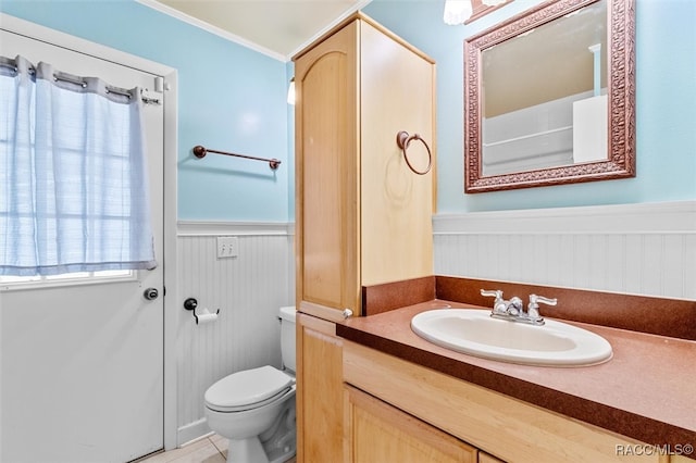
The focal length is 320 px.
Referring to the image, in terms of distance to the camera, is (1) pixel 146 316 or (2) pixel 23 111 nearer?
(2) pixel 23 111

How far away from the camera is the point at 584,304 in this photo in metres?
1.03

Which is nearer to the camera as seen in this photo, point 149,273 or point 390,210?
point 390,210

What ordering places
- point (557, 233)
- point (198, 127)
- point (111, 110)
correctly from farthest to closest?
point (198, 127)
point (111, 110)
point (557, 233)

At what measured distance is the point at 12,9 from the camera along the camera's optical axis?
52.8 inches

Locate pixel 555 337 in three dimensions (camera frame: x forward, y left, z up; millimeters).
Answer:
(931, -594, -304)

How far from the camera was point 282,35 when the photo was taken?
2002 mm

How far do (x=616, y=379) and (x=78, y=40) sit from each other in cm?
225

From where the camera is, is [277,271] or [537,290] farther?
[277,271]

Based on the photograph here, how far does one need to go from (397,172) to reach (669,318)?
92cm

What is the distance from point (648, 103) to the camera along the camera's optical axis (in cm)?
95

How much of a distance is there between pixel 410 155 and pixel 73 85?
4.97 feet

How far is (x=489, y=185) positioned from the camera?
126 centimetres

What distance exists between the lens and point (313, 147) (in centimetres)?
132

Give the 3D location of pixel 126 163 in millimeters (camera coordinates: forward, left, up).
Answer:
(1578, 1076, 330)

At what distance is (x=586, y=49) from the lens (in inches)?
41.3

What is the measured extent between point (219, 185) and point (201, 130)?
32 cm

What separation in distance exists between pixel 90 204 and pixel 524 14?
1938mm

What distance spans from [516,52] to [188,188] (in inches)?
66.4

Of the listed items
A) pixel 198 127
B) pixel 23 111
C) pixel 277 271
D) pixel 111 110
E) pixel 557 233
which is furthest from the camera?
pixel 277 271

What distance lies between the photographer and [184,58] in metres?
1.81

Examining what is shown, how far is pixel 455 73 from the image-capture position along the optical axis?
137cm

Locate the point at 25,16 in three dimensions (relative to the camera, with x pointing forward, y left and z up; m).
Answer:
(1.37, 1.36, 0.90)
